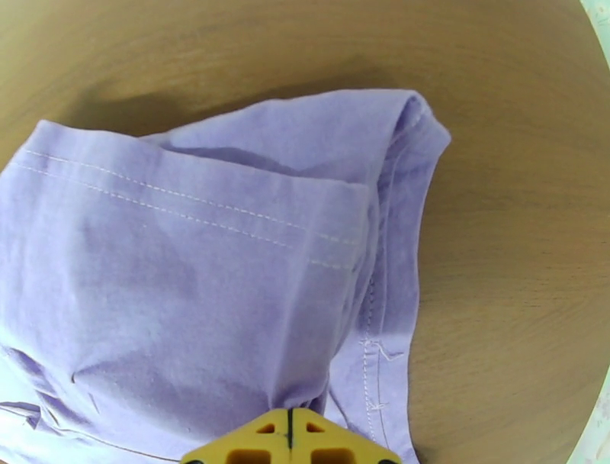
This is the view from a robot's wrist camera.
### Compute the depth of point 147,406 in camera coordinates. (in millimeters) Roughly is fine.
118

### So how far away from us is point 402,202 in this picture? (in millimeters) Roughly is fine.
113

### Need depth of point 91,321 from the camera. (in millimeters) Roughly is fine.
113

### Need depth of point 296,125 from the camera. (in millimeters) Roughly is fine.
102

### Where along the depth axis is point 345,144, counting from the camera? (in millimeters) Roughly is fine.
101

